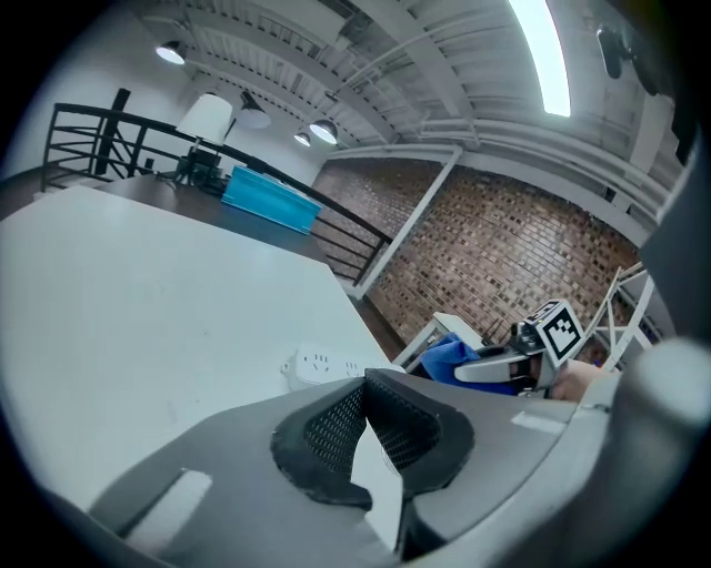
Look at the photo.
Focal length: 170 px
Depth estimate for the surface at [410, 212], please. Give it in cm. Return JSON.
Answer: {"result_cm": 217.5}
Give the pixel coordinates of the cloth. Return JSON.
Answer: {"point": [450, 361]}
